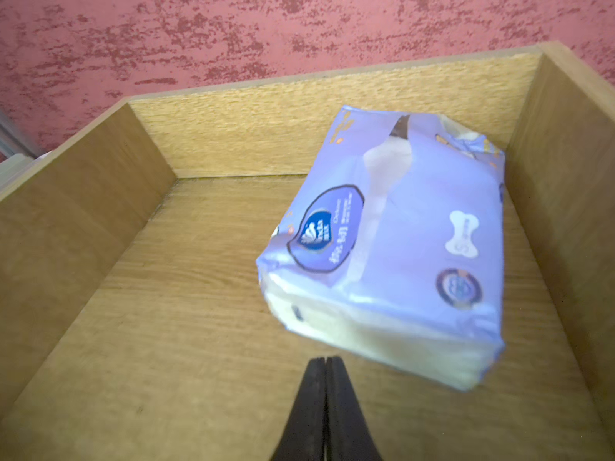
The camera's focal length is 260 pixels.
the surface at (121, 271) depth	0.21 metres
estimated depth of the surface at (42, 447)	0.15 metres
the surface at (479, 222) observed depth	0.10 metres
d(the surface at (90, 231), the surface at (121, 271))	0.03 metres
